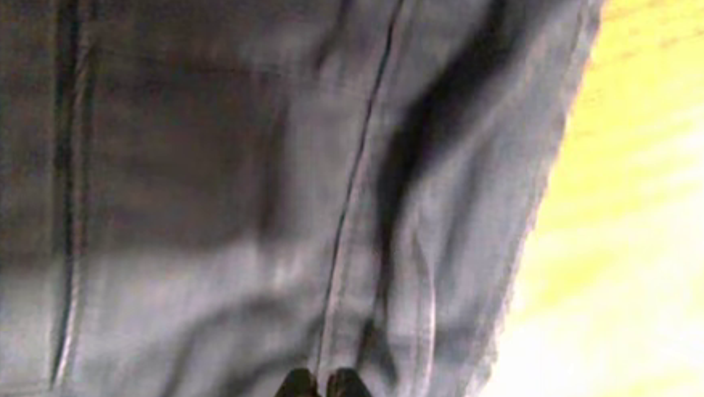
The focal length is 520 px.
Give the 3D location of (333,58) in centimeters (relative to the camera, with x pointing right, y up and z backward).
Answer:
(-0.5, 3.5, -13.2)

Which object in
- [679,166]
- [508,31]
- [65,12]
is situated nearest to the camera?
[65,12]

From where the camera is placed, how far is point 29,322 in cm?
13.2

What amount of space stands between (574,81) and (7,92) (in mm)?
140

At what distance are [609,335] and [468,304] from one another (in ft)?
0.185

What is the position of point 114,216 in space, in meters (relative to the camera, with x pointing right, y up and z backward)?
(-0.061, -0.005, -0.130)

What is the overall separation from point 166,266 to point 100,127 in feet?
0.129

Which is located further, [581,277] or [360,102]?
[581,277]

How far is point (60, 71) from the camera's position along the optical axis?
0.116 meters

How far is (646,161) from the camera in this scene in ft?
0.510

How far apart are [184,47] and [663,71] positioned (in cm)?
12.6

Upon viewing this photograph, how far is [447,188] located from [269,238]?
0.168ft

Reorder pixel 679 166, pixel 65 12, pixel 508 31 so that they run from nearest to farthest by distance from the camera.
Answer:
pixel 65 12, pixel 508 31, pixel 679 166

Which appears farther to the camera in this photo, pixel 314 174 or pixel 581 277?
pixel 581 277

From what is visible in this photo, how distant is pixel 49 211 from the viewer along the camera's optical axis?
0.126 m

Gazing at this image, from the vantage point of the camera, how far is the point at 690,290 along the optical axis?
0.181 metres

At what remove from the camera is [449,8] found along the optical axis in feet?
0.430

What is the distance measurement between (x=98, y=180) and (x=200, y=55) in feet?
0.131

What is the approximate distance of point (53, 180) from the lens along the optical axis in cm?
12.4

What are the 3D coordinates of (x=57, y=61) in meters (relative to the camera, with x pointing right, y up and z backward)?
(-0.067, 0.031, -0.115)

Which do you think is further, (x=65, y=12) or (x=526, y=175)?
(x=526, y=175)

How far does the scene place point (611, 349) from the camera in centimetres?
18.3

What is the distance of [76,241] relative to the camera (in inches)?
5.08
